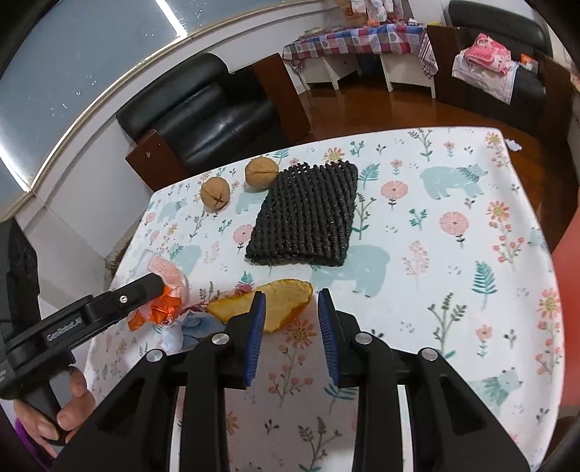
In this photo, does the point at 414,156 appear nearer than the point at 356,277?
No

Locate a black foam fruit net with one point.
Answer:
[304,214]

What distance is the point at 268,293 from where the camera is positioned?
14.6 centimetres

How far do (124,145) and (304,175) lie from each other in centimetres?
165.3

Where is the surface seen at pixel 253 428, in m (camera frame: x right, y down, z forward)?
(-0.024, 0.122, 0.104)

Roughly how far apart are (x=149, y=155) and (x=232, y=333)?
0.973 meters

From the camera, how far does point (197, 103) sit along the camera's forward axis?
1.132 m

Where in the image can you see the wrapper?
[159, 304]

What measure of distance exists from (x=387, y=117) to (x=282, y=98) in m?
0.637

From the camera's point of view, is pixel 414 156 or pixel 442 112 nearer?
pixel 414 156

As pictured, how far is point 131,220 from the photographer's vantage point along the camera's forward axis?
145.5cm

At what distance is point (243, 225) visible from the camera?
21.5 centimetres

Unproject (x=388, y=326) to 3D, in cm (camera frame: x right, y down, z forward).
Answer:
(5.7, 5.1, 11.7)

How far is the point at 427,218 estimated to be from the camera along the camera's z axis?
0.143m

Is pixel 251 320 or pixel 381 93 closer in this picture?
pixel 251 320

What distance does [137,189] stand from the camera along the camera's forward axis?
1.391 metres

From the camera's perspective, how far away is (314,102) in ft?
5.282

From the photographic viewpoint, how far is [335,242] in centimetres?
14.4

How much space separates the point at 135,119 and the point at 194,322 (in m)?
1.497
